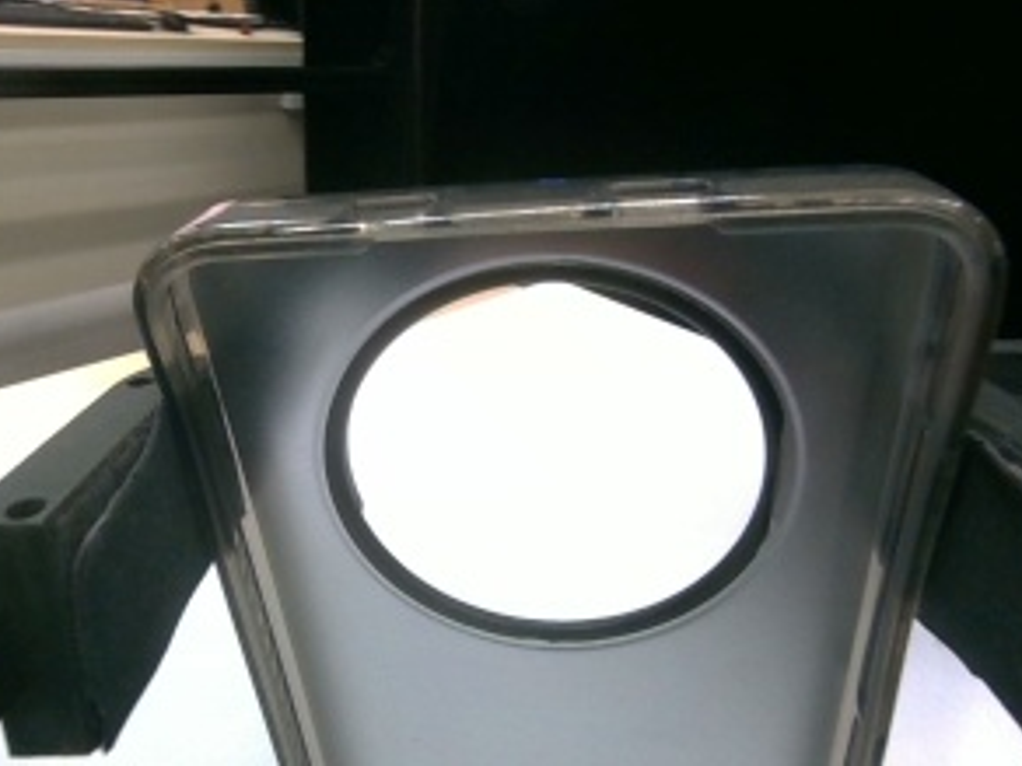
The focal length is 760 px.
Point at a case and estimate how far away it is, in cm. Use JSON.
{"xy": [827, 267], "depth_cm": 7.0}
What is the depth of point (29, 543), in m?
0.06
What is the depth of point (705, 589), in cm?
8.4
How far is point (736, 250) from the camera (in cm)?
7.0
